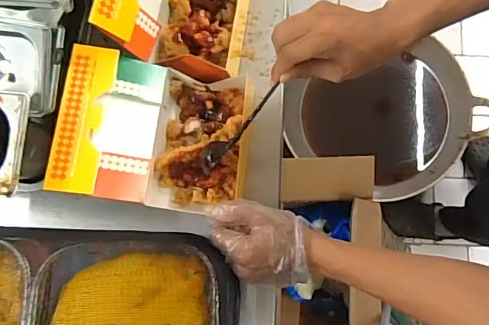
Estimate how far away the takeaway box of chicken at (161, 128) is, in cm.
59.6
